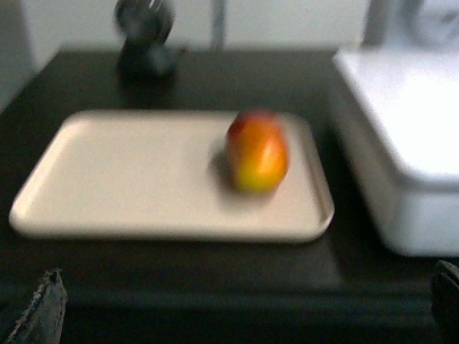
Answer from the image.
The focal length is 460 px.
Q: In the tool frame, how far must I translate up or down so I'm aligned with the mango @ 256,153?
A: down: 0.134 m
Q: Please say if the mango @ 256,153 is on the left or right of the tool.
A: right
